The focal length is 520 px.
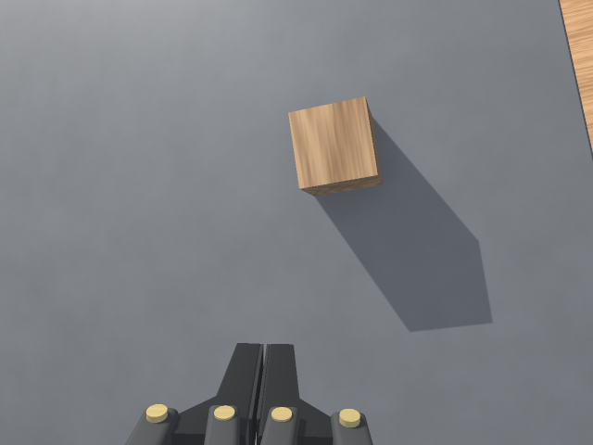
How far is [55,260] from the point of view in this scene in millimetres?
491

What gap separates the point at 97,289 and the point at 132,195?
93mm

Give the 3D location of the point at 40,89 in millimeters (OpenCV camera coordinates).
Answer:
(-247, -128, 504)

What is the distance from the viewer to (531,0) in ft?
1.332

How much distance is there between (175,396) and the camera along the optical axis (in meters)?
0.457

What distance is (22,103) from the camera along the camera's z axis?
0.508 m

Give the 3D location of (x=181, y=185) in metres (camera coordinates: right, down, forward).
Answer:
(-0.103, -0.033, 0.465)

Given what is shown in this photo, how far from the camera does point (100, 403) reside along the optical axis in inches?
18.61

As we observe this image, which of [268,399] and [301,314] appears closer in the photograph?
[268,399]

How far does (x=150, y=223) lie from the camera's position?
470mm

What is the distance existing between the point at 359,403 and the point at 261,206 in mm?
181

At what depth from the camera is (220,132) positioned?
459mm

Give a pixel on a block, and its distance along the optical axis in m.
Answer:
[335,147], 0.377 m

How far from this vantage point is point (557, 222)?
0.394m

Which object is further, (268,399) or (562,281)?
(562,281)

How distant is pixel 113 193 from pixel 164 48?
0.140 m

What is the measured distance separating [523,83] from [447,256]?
14.6 centimetres

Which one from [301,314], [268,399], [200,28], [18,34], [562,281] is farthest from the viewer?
[18,34]
